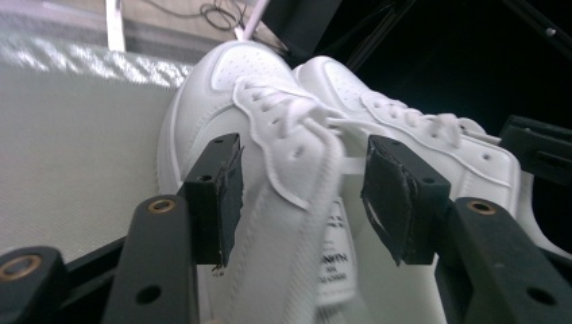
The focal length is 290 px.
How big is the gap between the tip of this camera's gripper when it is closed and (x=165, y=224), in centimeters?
5.6

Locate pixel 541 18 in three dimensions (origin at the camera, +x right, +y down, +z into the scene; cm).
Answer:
(76.6, -43.2, 87.3)

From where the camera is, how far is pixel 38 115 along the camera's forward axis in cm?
16.0

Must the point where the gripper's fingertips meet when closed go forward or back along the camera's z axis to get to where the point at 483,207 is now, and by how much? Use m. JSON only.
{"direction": "back", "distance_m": 0.035}

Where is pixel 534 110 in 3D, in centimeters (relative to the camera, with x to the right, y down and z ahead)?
(82.0, -17.2, 95.7)

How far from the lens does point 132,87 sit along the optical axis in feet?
0.65

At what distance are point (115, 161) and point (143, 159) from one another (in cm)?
1.5

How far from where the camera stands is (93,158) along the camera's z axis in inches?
6.36

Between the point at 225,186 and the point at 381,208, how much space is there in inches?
2.03

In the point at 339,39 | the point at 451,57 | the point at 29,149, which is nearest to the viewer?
the point at 29,149

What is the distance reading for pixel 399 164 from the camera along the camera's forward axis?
8.7 cm

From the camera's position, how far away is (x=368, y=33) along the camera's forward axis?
1.48 meters

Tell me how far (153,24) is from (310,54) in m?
0.90

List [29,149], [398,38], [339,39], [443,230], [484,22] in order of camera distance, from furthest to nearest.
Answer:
[339,39] > [398,38] > [484,22] > [29,149] > [443,230]

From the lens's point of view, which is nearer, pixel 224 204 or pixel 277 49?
pixel 224 204

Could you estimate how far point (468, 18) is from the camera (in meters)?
1.08

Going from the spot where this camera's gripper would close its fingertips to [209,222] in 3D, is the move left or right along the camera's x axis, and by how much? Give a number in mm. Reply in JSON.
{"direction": "left", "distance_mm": 25}

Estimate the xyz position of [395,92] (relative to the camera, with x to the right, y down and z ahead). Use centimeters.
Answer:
(54.5, -34.6, 145.0)

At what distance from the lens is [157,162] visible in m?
0.18

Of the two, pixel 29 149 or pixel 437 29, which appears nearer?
pixel 29 149

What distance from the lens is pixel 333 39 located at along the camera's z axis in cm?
166.5

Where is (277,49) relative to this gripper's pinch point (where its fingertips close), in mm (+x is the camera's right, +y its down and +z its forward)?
(-65, -758, 1868)

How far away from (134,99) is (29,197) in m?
0.09

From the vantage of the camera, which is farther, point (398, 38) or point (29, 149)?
point (398, 38)

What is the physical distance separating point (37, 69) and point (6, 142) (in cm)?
5.5

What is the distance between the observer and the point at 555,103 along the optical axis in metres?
0.91

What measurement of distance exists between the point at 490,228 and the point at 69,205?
17.1 centimetres
